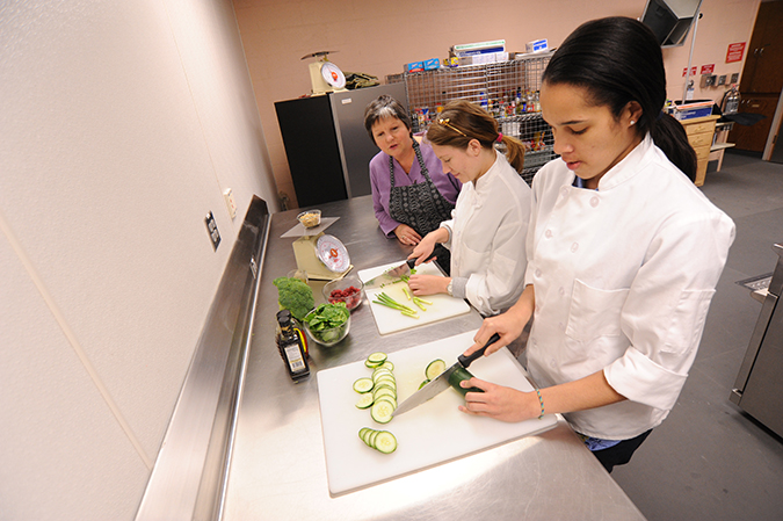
the kitchen scale at (319,252) width = 20 cm
